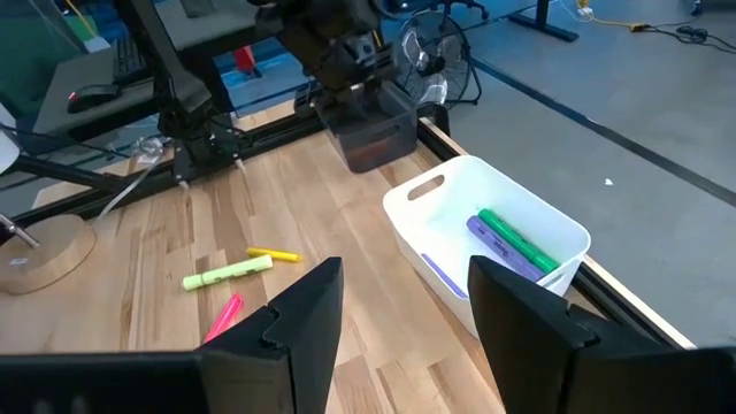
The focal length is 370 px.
- Is the purple marker at 484,230 right of the gripper or left of it?
- right
- Left or right of the gripper: the green marker at 254,265?
- left
- What is the forward (approach-axis) distance from the jaw tips to the green marker at 254,265?
- 337 millimeters
- how far forward must the claw go to be level with the purple marker at 484,230
- 320 millimeters
